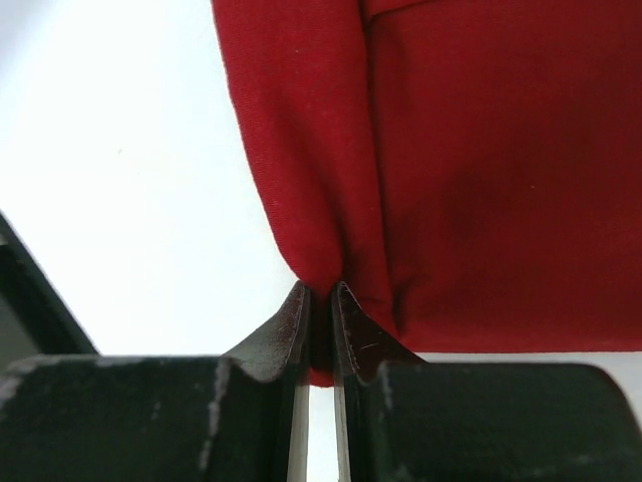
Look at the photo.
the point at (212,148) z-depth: 7.0 inches
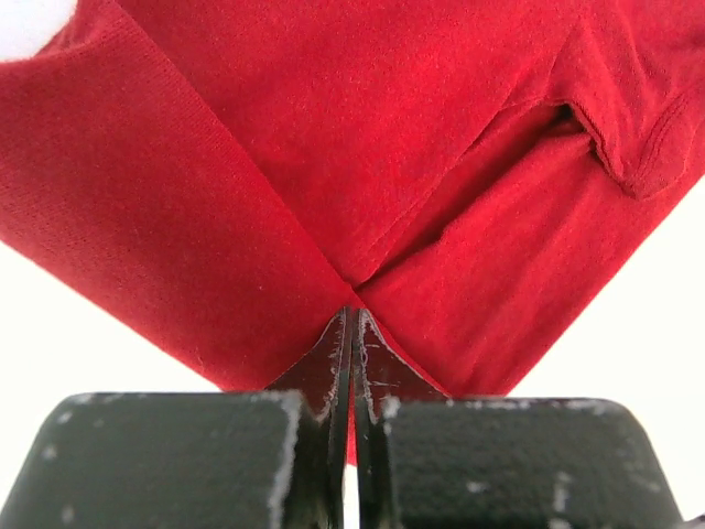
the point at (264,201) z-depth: 5.2 inches
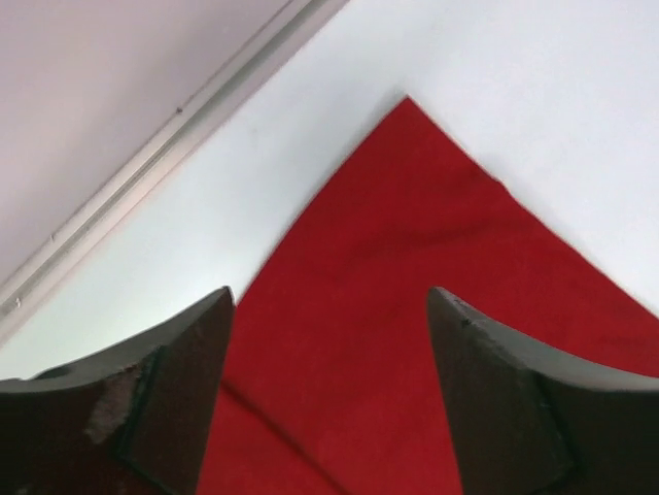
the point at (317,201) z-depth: 10.7 inches
